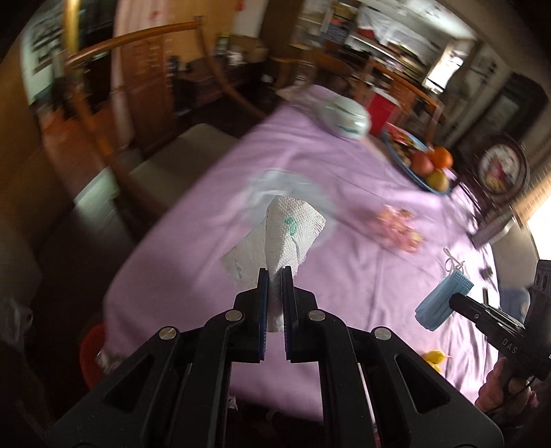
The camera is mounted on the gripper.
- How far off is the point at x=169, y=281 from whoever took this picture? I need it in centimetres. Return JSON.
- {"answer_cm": 22.6}
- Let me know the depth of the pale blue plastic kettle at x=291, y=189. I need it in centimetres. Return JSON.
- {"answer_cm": null}
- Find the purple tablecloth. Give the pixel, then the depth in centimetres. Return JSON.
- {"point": [344, 275], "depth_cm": 30.3}
